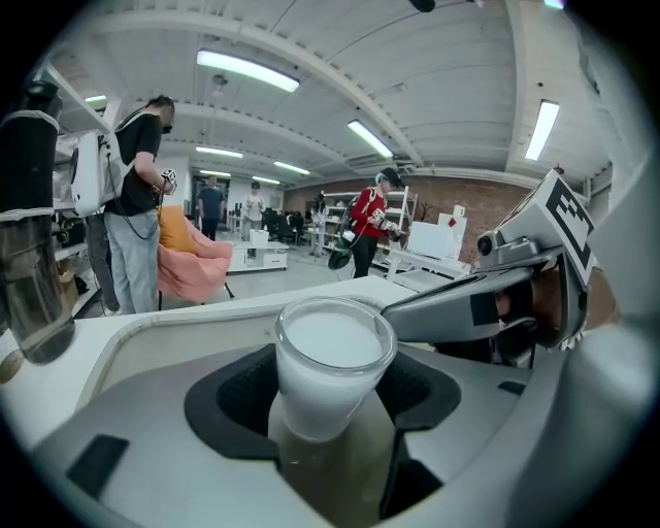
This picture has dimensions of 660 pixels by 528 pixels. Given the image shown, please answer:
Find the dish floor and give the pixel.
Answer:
(174, 347)

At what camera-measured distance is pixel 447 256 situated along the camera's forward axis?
1113 mm

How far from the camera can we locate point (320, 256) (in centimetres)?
417.0

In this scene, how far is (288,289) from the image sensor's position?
6.698ft

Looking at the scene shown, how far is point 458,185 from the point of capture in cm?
269.5

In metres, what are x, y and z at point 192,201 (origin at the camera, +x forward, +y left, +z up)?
(4.773, 5.407, 2.511)

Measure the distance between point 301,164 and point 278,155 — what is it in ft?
2.88

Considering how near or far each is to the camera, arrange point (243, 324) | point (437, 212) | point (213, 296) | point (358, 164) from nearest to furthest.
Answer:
point (243, 324), point (213, 296), point (437, 212), point (358, 164)

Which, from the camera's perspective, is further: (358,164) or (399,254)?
(358,164)

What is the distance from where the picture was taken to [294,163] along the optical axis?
478.9cm

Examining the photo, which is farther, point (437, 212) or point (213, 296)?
point (437, 212)

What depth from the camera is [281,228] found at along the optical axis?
444.2 centimetres

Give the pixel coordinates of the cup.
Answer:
(333, 361)

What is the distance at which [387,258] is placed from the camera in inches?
147.93

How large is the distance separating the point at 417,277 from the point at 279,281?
5.843 feet

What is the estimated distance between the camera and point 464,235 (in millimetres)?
2714

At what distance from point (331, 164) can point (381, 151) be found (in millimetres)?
2222

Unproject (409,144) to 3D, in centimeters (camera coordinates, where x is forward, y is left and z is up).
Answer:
(254.5, -167.9, 248.6)

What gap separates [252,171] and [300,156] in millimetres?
2103
